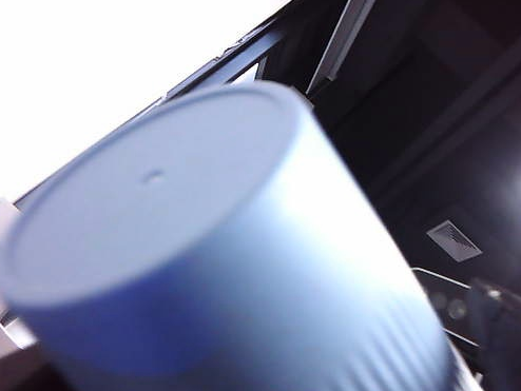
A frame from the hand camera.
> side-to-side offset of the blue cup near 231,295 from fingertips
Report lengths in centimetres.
Left 1.1 cm
